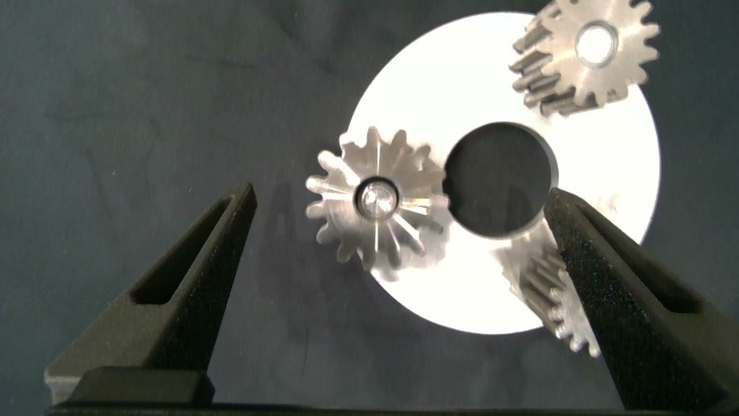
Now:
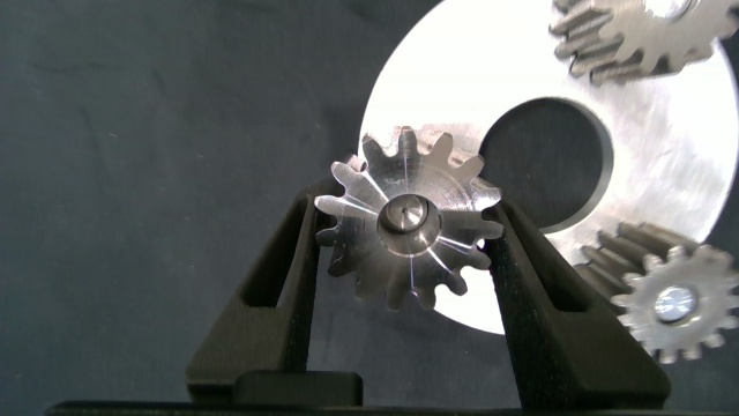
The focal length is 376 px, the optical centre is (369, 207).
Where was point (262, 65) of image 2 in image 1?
[245, 112]
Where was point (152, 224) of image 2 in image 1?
[146, 252]
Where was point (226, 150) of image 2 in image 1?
[213, 185]
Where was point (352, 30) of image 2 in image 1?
[321, 83]
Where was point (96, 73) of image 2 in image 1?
[100, 121]
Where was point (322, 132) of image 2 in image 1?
[297, 168]
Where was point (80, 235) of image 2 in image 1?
[79, 263]
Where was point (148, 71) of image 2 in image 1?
[146, 118]
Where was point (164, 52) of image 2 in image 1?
[160, 102]
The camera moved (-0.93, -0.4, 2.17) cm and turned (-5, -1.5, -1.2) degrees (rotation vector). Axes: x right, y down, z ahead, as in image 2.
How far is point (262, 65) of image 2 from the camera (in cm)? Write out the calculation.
Same point in image 1: (245, 112)
Lens distortion: small
Corrected for the turn = (245, 112) rotated by (5, 1.5, 1.2) degrees = (255, 75)
Disparity in y = 75 − 65 = 10 px
Pixels from centre = 75 − 207 = -132 px
Depth = (focal length × move down − pixels from centre × move ahead) / disparity = (376 × (-0.4) − (-132) × 2.17) / 10 = (-150.4 − (-286.44)) / 10 = 136.04 / 10 = 13.6 cm
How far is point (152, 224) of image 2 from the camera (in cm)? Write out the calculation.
Same point in image 1: (146, 252)
Lens distortion: small
Corrected for the turn = (146, 252) rotated by (5, 1.5, 1.2) degrees = (160, 214)
Disparity in y = 214 − 224 = -10 px
Pixels from centre = 214 − 207 = 7 px
Depth = (focal length × move down − pixels from centre × move ahead) / disparity = (376 × (-0.4) − 7 × 2.17) / (-10) = (-150.4 − 15.19) / (-10) = -165.59 / (-10) = 16.6 cm
